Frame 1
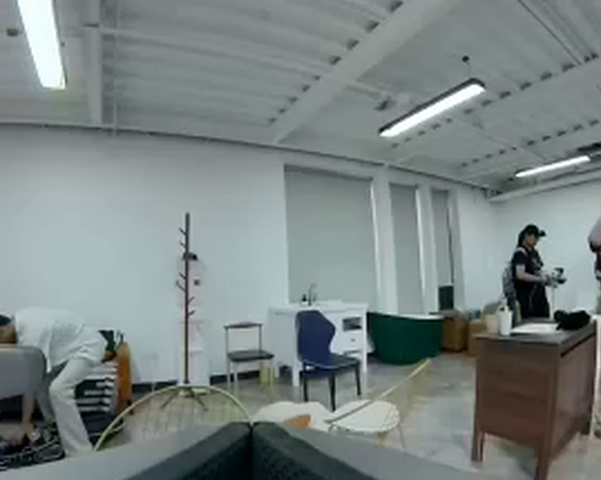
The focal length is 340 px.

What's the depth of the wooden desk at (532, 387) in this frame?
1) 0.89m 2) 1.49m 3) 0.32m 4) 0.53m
2)
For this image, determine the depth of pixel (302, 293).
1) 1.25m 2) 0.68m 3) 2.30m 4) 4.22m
4)
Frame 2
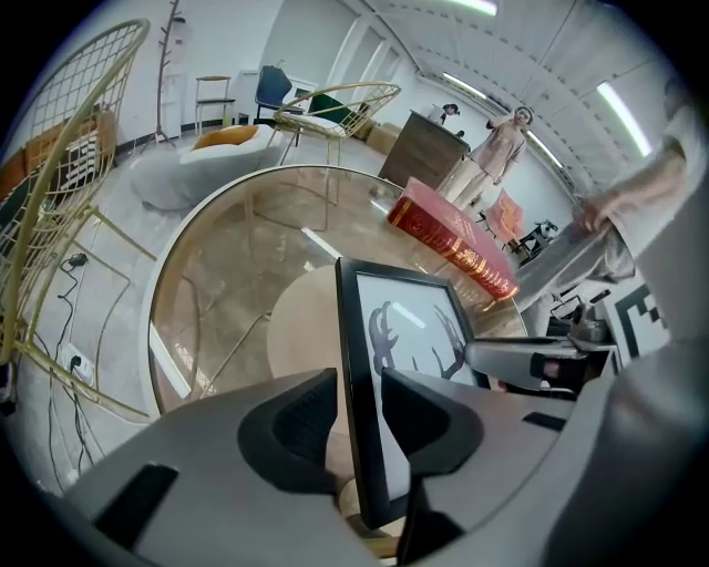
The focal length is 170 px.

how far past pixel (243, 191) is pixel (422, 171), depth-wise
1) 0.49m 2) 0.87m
2)
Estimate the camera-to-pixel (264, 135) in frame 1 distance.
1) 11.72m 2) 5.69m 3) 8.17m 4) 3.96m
4)
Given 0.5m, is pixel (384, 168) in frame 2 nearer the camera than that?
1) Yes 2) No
2)
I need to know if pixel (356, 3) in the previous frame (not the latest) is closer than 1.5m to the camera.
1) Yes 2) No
2)
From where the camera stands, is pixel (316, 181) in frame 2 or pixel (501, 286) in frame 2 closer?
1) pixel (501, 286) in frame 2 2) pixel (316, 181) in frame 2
1)
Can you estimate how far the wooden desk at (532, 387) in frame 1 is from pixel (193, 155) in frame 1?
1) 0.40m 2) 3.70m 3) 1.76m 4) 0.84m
2)
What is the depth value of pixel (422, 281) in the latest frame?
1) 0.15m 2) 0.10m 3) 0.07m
1)
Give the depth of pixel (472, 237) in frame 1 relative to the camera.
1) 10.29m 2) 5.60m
2)
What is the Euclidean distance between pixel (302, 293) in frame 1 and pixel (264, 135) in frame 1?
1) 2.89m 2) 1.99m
2)
